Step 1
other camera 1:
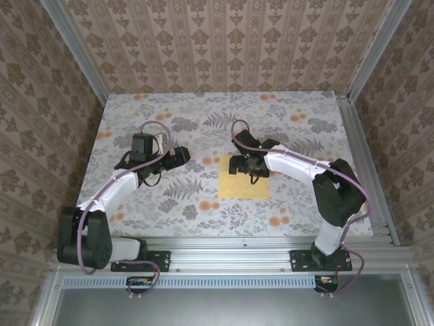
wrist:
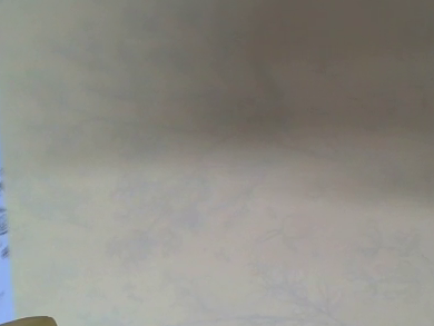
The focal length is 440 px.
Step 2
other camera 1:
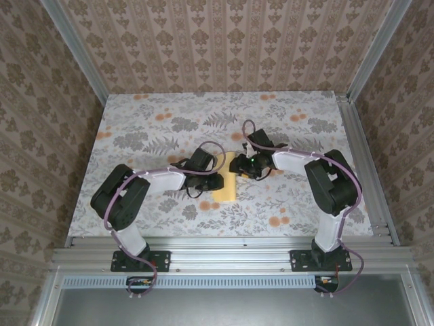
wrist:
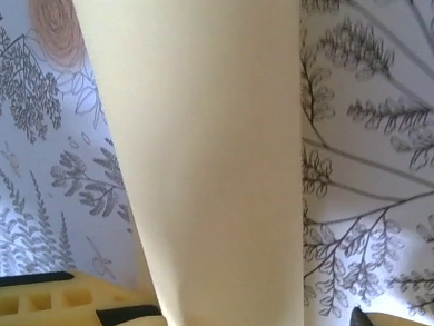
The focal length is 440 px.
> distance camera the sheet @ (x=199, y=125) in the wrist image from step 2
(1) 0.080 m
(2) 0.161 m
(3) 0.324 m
1
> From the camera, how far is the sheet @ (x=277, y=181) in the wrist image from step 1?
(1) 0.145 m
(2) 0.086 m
1
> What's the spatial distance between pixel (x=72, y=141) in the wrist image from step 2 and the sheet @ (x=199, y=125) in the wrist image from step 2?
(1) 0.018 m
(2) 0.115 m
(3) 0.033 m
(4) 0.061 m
2
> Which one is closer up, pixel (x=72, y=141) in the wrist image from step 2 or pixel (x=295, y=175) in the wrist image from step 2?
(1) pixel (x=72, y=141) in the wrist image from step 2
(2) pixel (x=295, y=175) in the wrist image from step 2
2
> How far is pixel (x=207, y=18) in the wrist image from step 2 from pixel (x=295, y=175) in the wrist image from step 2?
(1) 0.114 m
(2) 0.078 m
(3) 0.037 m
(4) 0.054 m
3
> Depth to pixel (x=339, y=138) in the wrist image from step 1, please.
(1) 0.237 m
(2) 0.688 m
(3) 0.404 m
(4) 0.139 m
4
